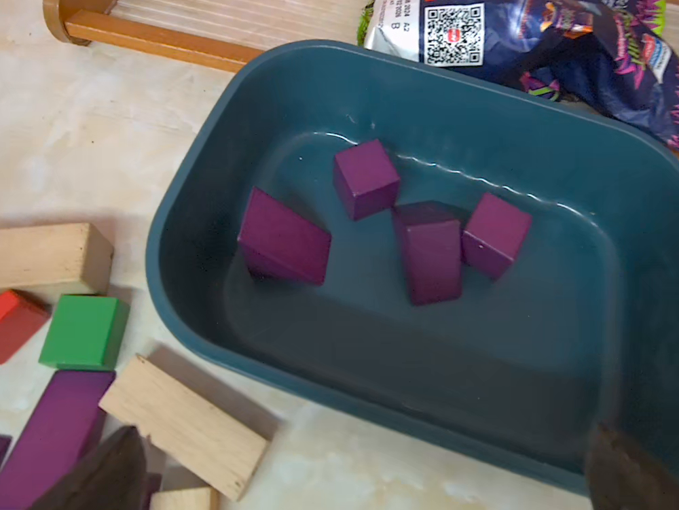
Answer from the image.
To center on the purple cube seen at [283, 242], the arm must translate left.
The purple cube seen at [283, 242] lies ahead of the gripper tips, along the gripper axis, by 5 in.
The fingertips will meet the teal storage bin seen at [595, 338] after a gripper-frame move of 5 in to the right, 4 in down and 5 in forward.
